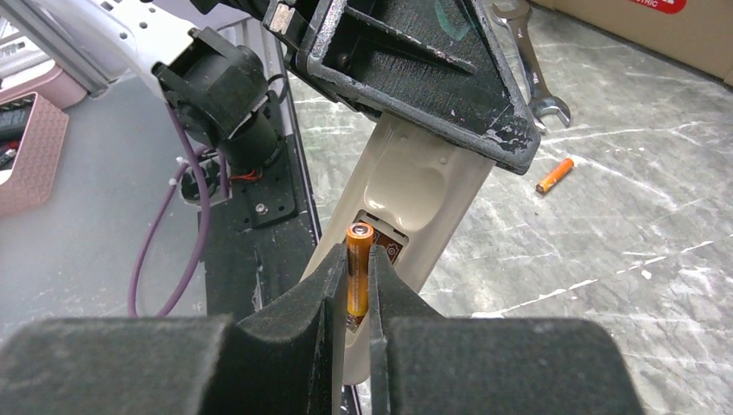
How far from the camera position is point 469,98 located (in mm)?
129

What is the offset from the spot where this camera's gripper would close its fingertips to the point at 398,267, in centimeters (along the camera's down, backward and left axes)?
(0.6, 0.0, -1.6)

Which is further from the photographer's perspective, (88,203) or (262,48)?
(262,48)

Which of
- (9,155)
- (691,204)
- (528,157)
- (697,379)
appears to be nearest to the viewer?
(528,157)

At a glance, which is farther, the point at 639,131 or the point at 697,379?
the point at 639,131

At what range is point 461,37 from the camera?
129 mm

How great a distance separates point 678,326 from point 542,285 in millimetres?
98

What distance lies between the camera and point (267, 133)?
412 mm

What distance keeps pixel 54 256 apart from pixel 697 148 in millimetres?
702

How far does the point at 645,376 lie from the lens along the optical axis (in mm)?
270

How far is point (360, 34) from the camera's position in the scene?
0.134 meters

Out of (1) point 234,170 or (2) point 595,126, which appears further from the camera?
(1) point 234,170

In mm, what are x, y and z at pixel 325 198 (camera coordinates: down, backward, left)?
(-8, -407, 52)

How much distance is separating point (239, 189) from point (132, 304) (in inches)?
6.27

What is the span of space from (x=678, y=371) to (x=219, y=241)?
1.362 feet

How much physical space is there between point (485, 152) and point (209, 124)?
28.9 cm

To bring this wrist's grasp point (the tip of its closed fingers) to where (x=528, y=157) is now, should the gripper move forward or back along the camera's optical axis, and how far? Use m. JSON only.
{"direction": "back", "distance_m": 0.024}

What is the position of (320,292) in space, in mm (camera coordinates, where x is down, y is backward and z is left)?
(22, -94, 13)

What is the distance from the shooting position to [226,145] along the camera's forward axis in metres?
0.390

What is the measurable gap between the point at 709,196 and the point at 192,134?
475 mm

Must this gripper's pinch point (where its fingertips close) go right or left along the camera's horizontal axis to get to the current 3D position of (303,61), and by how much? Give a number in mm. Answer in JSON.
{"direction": "left", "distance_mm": 18}

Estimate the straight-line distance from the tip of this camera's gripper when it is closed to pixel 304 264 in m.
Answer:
0.233

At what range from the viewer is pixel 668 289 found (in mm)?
295

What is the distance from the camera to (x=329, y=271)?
11.1 centimetres

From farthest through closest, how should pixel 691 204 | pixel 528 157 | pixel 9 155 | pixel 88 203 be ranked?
pixel 9 155 → pixel 88 203 → pixel 691 204 → pixel 528 157

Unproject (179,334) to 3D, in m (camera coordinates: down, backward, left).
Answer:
(0.011, -0.032, 0.017)

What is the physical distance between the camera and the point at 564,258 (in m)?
0.323
